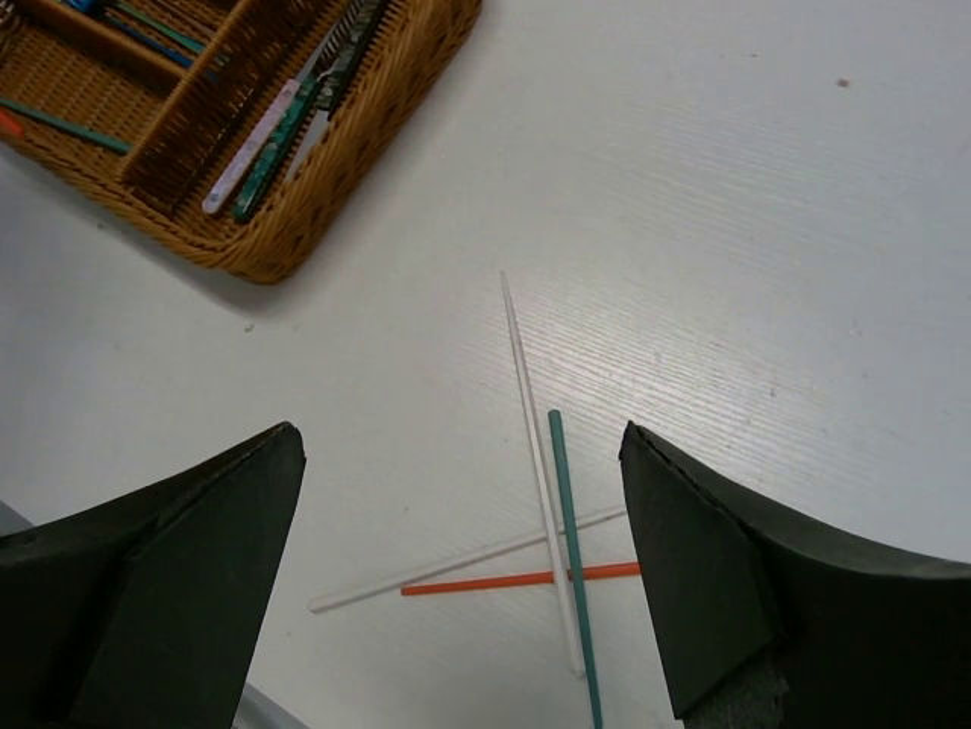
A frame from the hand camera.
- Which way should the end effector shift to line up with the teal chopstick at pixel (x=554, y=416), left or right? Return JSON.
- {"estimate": "right"}
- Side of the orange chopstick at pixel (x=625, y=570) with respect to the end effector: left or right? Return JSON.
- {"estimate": "right"}
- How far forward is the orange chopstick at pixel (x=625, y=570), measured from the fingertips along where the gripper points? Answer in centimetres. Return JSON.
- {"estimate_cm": 3.8}
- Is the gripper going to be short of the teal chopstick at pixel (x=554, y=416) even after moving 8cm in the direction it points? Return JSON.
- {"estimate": true}
